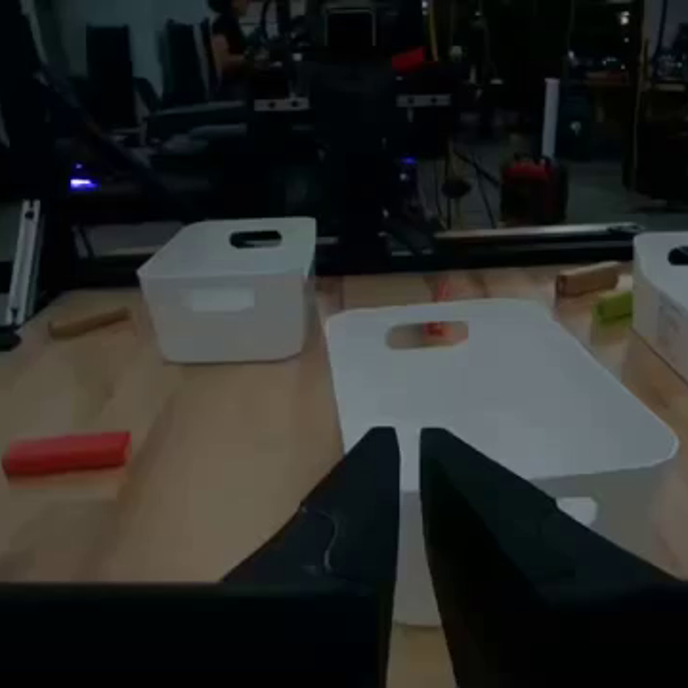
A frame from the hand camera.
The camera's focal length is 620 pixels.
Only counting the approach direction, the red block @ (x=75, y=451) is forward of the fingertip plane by 0.25 meters.
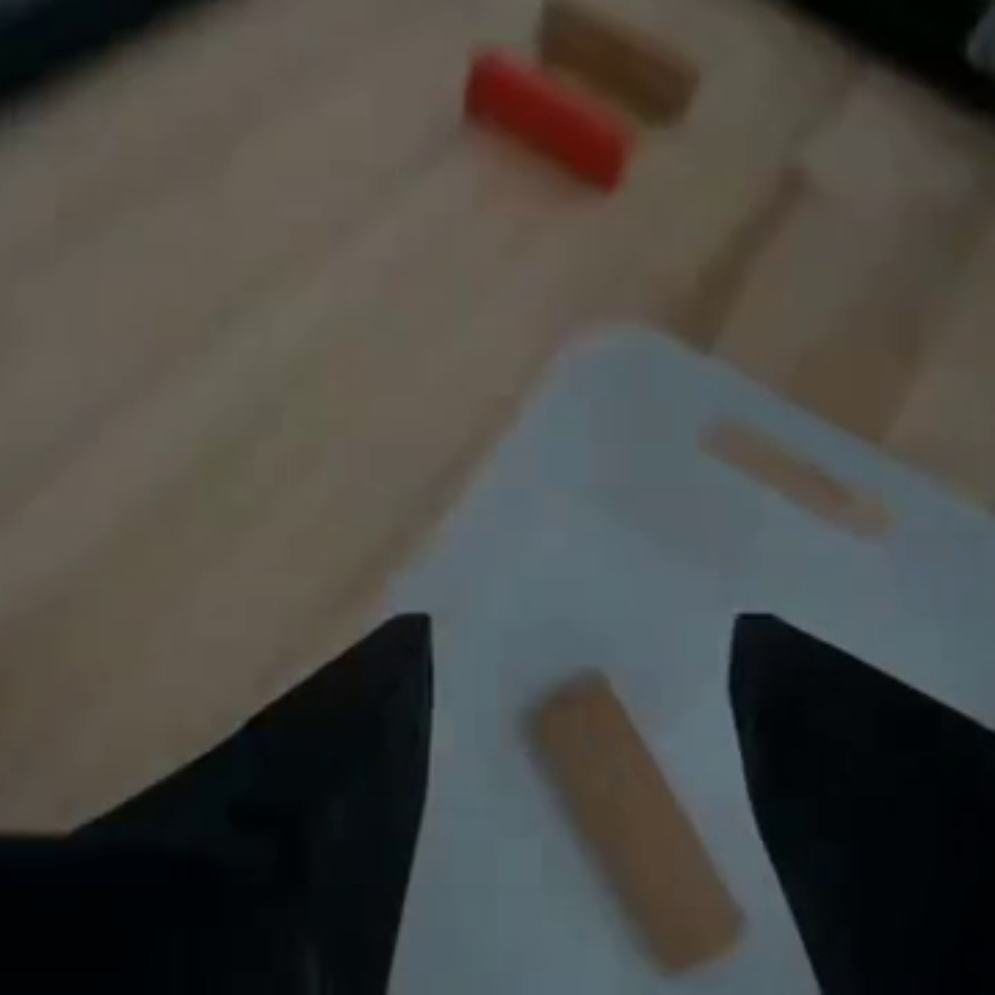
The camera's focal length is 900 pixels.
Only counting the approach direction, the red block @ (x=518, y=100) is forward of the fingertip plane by 0.31 meters.
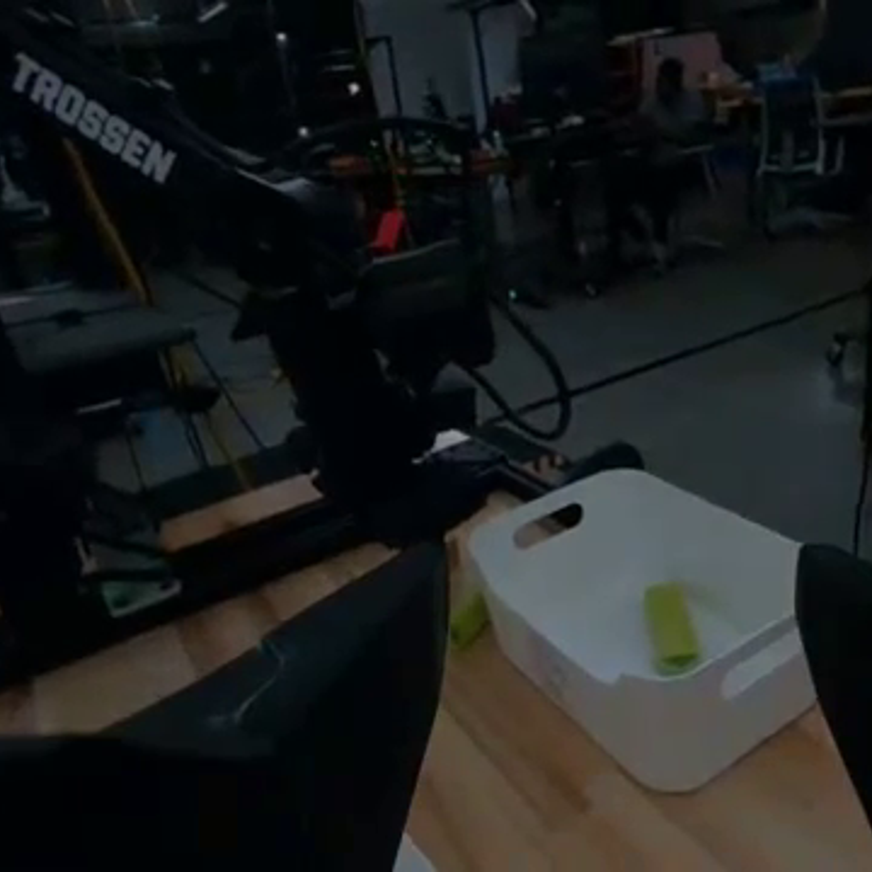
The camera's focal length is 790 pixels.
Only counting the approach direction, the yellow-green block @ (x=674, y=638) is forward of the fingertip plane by 0.31 meters.
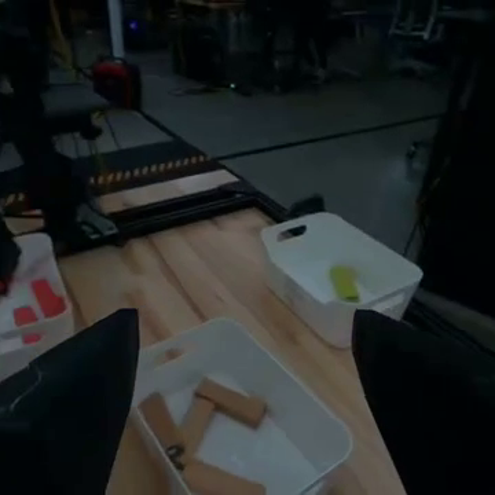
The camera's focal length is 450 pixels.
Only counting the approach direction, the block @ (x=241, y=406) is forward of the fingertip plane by 0.28 meters.
